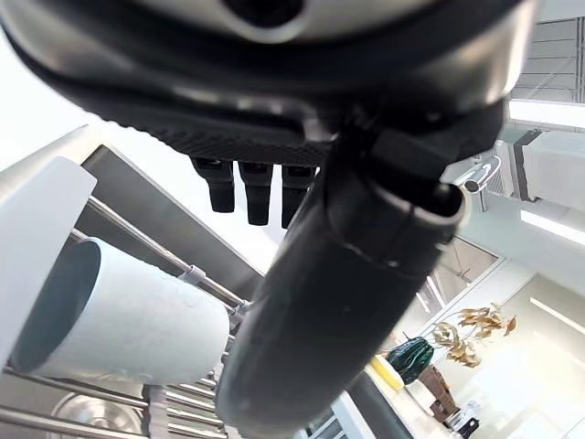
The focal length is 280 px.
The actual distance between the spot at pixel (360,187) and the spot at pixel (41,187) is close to 22 centimeters.
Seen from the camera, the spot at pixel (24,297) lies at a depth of 11 centimeters.
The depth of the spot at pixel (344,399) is 35 centimeters.
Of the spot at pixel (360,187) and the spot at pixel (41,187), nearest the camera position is the spot at pixel (360,187).
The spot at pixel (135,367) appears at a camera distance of 18 centimeters.
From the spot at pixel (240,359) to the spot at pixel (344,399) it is 34 centimeters.
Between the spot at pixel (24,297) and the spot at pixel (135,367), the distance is 9 centimeters.
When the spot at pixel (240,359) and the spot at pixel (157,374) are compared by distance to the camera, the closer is the spot at pixel (240,359).
